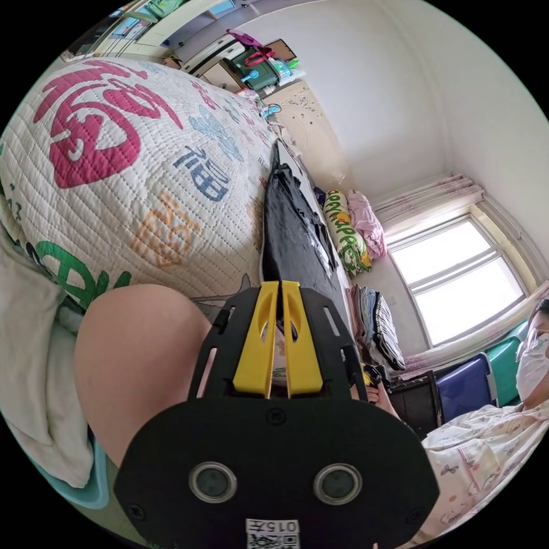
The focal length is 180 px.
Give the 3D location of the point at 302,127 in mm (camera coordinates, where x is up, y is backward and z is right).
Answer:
(1837, -1735, 334)

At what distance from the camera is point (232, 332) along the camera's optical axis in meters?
0.08

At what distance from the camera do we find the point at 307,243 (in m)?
0.48

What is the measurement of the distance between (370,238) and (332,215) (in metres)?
0.50

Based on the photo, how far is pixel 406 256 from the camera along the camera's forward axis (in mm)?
1979

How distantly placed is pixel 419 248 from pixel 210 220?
8.849 ft

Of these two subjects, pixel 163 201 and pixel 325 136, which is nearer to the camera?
pixel 163 201

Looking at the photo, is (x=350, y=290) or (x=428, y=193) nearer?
(x=350, y=290)

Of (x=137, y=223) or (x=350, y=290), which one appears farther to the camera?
(x=350, y=290)

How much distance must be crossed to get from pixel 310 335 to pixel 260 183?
0.39 meters

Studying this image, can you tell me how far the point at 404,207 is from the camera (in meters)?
1.97

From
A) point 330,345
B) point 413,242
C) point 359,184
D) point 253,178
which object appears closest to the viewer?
point 330,345

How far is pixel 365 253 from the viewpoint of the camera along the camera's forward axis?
1754 mm

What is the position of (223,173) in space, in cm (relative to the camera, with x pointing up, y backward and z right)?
(15.3, -23.5, -7.8)

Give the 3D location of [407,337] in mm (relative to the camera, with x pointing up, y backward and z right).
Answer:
(-576, -1293, 1233)

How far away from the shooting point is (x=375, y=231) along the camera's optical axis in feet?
5.24

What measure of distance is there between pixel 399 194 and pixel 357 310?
2.35 meters

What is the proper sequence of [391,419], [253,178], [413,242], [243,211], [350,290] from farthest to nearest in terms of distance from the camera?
[413,242], [350,290], [253,178], [243,211], [391,419]

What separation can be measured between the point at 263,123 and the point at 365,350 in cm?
171.9

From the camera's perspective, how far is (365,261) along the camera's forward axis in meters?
1.81

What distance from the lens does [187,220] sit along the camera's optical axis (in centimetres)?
16.3

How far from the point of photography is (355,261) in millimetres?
1776

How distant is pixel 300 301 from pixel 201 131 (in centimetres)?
31.2
